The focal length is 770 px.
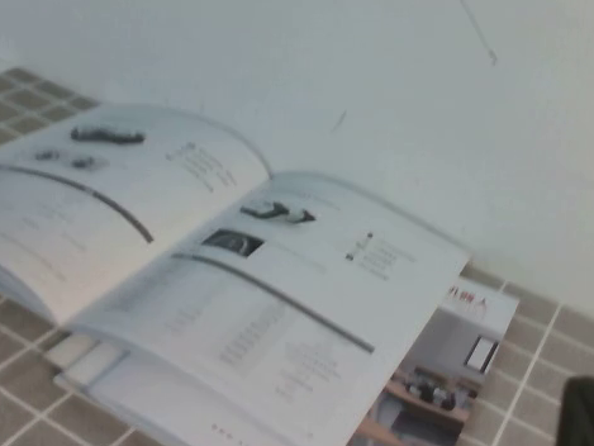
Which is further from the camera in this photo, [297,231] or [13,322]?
[297,231]

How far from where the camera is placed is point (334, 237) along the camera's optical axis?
648 mm

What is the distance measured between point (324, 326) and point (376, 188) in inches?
7.00

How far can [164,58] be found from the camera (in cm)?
73.1

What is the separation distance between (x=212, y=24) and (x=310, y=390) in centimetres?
34.6

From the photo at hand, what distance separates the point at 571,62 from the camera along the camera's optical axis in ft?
1.76

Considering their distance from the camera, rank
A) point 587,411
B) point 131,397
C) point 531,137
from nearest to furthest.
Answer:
1. point 587,411
2. point 131,397
3. point 531,137

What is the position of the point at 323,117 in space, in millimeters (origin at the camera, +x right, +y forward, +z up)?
(23, 676, 93)

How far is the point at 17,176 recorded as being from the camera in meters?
0.64

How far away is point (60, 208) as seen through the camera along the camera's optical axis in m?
0.60

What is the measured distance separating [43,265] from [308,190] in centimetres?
25.2

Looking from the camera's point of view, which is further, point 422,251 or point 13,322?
point 422,251

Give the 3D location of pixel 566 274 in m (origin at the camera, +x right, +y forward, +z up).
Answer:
(0.223, 0.634, -0.042)

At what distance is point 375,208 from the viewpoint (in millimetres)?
696

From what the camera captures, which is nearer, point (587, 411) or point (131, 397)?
point (587, 411)

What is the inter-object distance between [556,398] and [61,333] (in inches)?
13.82

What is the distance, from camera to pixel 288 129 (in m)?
0.70

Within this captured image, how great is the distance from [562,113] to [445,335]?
185 millimetres

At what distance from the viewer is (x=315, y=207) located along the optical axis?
680mm

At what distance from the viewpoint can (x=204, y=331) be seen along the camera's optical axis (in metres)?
0.53

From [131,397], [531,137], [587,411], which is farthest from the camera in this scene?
[531,137]

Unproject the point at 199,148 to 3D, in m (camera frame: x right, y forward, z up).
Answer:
(-0.089, 0.704, 0.068)

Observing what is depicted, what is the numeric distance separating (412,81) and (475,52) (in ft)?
0.20
